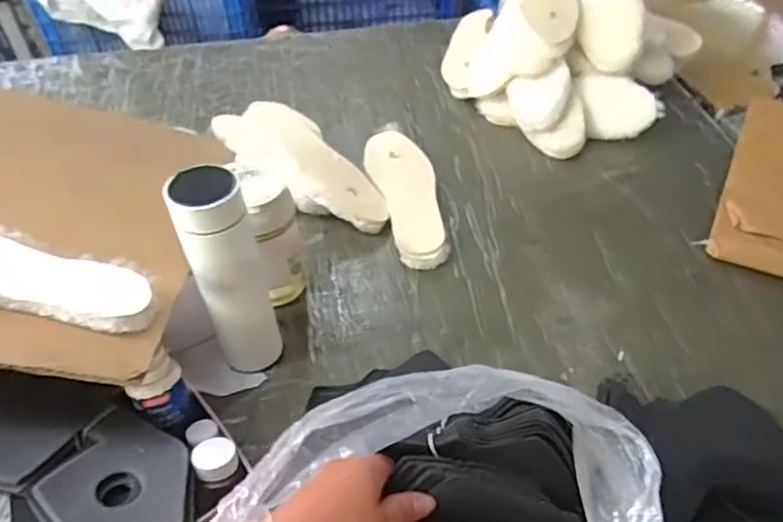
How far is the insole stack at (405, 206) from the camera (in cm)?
83.0
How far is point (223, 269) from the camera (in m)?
0.573
